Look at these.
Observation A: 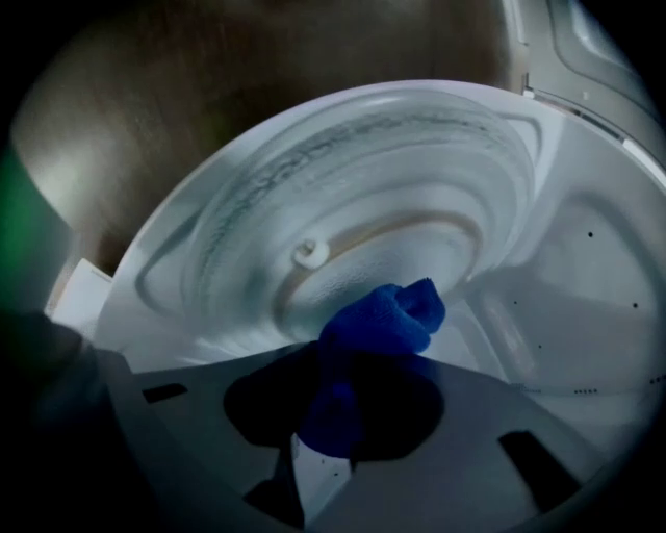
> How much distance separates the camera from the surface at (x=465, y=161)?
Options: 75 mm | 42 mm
42 mm
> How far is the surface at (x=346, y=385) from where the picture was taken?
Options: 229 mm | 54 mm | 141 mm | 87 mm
87 mm
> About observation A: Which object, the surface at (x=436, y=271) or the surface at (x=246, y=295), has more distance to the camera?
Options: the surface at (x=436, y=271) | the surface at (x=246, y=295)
the surface at (x=436, y=271)
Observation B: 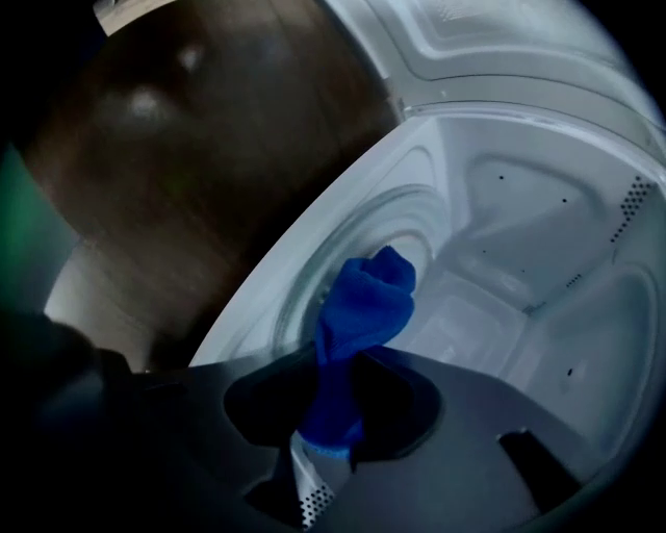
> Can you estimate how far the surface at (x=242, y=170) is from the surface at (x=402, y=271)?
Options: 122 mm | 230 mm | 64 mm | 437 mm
122 mm
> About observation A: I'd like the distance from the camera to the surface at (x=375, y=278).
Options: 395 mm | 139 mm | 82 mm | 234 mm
82 mm
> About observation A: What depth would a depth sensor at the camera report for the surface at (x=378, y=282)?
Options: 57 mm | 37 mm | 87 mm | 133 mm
87 mm
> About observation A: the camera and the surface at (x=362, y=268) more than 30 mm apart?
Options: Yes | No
Yes
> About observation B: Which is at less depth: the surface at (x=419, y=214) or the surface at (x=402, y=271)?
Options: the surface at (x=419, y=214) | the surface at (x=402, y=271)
the surface at (x=402, y=271)
